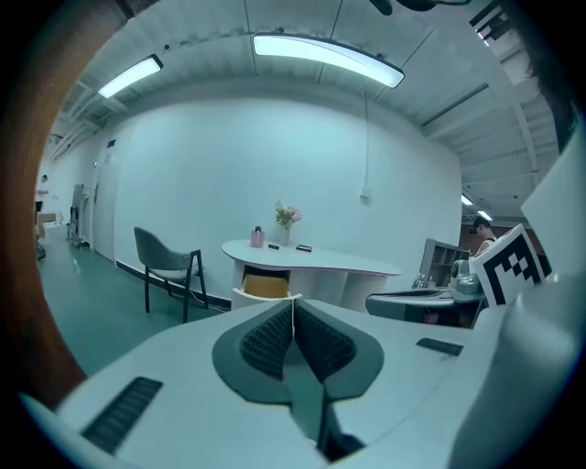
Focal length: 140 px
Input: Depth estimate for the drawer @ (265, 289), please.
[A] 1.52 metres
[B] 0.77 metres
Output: [B]
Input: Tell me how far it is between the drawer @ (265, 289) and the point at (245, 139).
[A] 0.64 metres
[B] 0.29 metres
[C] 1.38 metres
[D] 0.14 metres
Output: [C]
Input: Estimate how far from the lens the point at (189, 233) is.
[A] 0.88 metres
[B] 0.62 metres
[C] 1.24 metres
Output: [C]
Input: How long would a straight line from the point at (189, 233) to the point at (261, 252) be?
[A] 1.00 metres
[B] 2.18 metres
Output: [A]
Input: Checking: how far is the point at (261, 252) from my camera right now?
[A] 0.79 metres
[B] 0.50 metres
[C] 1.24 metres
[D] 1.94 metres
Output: [A]
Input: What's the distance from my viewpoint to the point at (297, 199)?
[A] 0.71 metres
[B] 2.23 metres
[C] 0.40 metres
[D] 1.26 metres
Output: [D]
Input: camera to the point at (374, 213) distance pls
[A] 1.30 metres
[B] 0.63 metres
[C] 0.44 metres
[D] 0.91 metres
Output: [A]
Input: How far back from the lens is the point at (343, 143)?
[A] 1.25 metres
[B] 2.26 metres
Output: [A]
